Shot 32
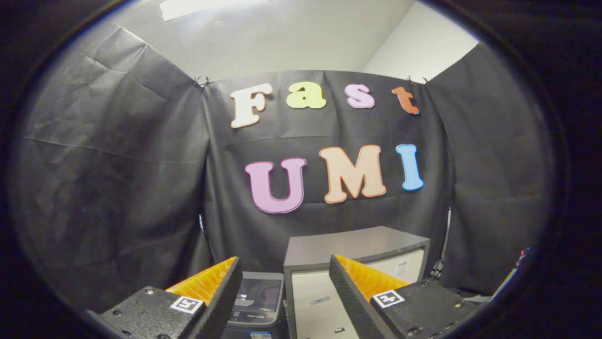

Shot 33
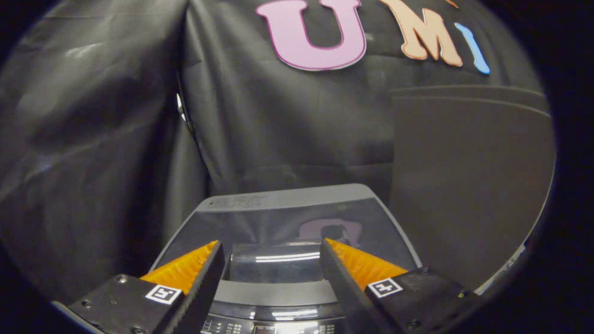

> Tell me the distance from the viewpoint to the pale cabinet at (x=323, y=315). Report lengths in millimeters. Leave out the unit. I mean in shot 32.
298
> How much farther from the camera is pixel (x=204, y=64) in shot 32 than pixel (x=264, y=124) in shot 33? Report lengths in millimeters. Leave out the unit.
912
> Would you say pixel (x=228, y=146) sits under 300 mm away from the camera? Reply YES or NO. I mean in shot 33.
NO.
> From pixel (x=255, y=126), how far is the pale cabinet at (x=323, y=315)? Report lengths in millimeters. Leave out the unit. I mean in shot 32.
930
